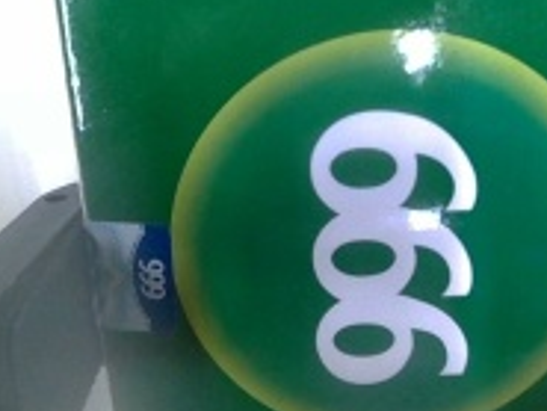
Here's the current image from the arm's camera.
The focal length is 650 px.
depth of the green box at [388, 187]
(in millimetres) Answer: about 74 millimetres
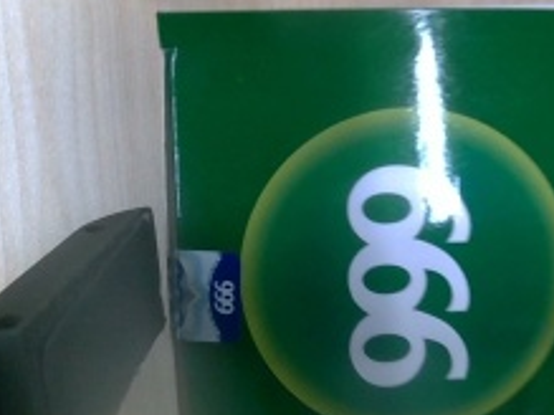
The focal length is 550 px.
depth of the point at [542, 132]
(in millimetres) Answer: about 74 millimetres
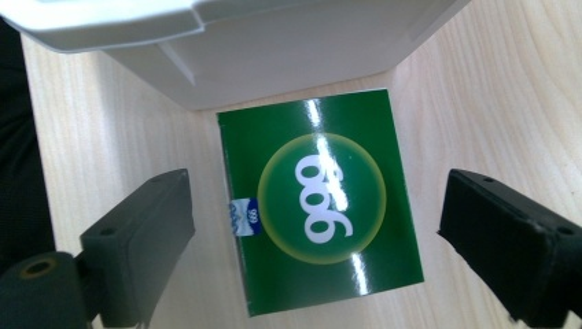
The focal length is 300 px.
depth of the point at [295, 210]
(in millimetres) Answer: about 124 millimetres
